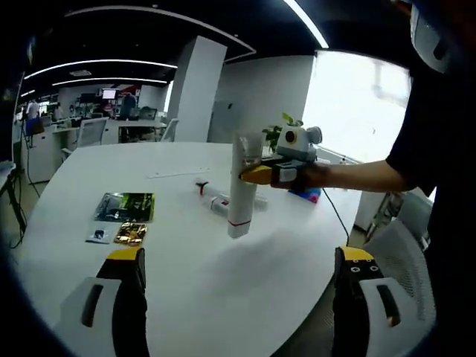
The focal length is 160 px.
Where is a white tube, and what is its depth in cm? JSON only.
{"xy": [247, 144], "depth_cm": 22.7}
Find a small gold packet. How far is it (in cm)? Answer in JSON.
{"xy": [131, 233], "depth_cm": 24.2}
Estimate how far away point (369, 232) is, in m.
1.585
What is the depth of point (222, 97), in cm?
371.5
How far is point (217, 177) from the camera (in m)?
0.619
